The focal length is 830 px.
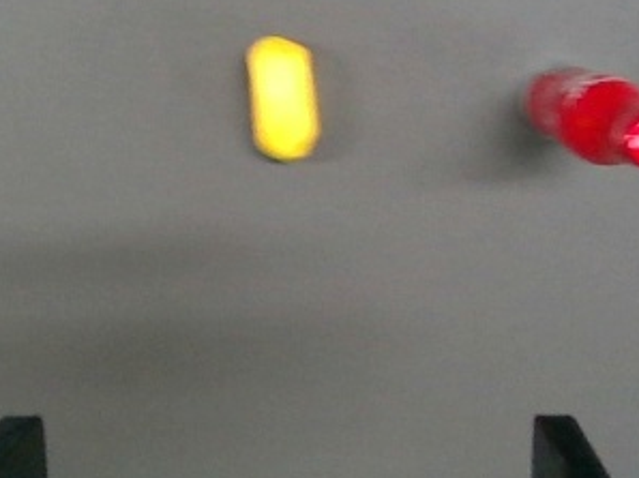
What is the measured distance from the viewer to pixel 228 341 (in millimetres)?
620

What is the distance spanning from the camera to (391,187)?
587 millimetres

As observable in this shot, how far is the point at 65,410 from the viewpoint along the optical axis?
636 mm

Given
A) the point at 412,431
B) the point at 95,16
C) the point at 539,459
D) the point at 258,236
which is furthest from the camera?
the point at 412,431

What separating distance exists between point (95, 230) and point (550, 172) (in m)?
0.327

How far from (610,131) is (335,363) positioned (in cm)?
28.5

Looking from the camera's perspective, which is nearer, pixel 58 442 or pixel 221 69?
pixel 221 69

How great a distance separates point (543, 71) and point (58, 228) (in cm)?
36.0

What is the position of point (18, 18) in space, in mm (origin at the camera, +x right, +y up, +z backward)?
(-208, 152, -558)

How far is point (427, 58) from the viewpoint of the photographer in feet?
1.844

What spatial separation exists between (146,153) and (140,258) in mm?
77

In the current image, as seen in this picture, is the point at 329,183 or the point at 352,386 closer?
the point at 329,183

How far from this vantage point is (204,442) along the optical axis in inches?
25.25

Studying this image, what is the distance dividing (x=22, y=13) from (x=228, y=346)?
0.910 feet

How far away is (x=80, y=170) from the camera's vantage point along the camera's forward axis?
0.586 meters

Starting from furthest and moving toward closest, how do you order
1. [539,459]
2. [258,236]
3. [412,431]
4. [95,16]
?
1. [412,431]
2. [258,236]
3. [95,16]
4. [539,459]

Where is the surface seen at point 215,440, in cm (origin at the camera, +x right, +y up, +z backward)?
(-7.8, -15.0, -64.1)

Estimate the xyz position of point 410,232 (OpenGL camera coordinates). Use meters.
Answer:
(0.065, 0.006, -0.596)

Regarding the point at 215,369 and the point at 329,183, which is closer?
the point at 329,183

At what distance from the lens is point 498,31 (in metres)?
0.556

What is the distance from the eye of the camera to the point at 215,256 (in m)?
0.602

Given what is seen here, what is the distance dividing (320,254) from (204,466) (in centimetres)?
18.8

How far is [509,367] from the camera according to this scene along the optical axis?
623 millimetres
